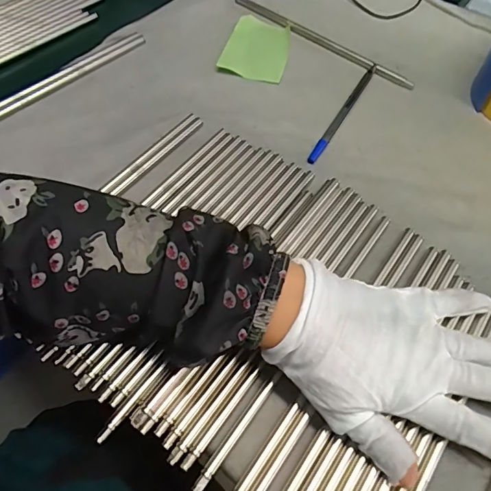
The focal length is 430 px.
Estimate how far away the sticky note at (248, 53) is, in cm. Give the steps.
Opposite edges: (226, 42), (286, 63)
Actual span ≈ 6.5 cm
Span in pixels = √((286 − 226)² + (63 − 42)²) = 64 px
Depth = focal length × actual span ÷ span in pixels = 430 × 6.5 ÷ 64 = 43.7 cm
